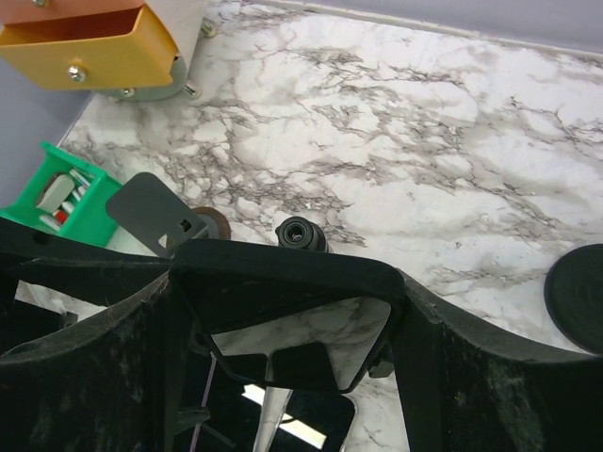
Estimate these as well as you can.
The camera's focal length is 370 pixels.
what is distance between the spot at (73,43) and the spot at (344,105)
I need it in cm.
It comes to 33.9 cm.
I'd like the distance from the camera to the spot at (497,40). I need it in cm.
Its depth is about 49.2 cm.
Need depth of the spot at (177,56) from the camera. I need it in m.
Roughly 0.487 m from the viewpoint.
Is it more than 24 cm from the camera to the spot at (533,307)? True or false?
true
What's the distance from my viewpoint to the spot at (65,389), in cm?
Maybe 6.5 cm.
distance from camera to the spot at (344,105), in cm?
It's roughly 51.4 cm from the lens.
